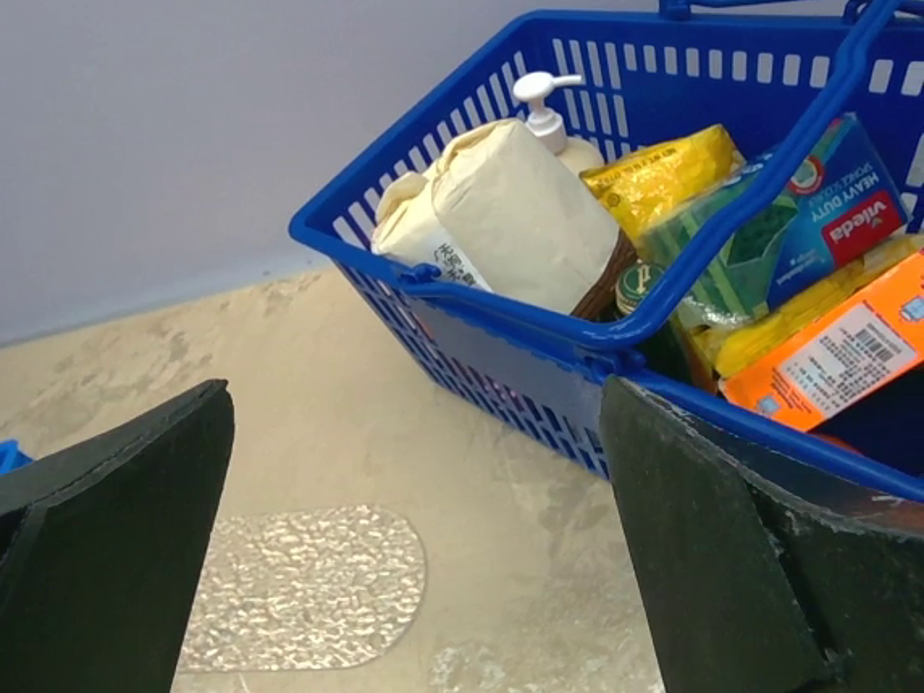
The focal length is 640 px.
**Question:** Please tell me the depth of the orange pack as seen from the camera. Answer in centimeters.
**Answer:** Estimated at 29.9 centimeters.

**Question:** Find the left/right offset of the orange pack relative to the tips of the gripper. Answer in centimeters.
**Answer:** About 21.4 centimeters right.

